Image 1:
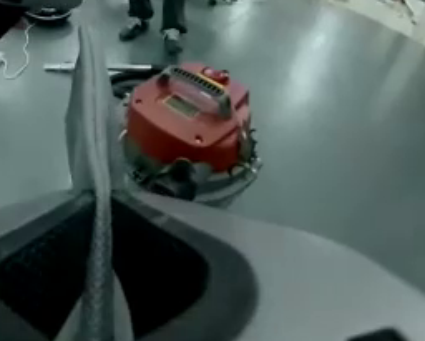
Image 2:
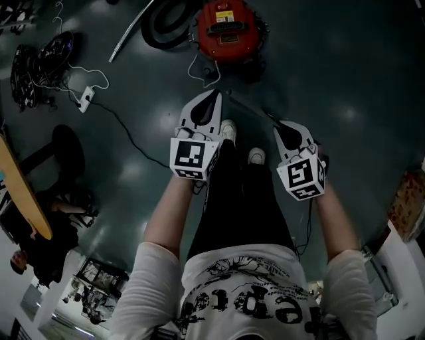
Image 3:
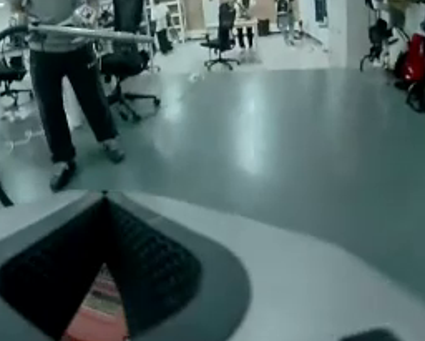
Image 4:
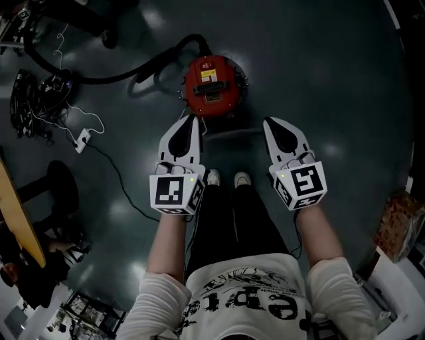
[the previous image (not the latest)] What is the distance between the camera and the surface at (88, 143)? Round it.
67 inches.
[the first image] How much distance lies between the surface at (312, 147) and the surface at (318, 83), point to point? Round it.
20 inches.
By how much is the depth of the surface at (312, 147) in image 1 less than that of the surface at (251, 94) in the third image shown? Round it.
54 inches.
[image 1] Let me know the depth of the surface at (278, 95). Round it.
51 inches.
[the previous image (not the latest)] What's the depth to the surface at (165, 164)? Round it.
61 inches.
